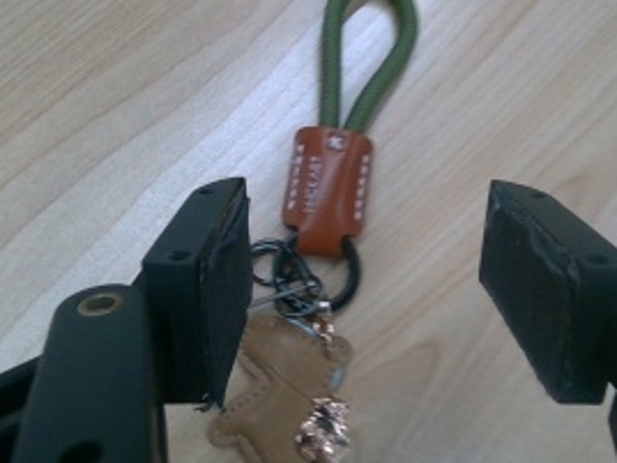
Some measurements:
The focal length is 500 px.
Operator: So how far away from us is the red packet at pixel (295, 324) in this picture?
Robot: I don't see any red packet in this image.
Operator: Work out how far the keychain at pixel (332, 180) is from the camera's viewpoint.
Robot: Depth: 15.6 centimeters.
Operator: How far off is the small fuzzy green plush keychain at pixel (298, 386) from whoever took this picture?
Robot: I can't see the small fuzzy green plush keychain here.
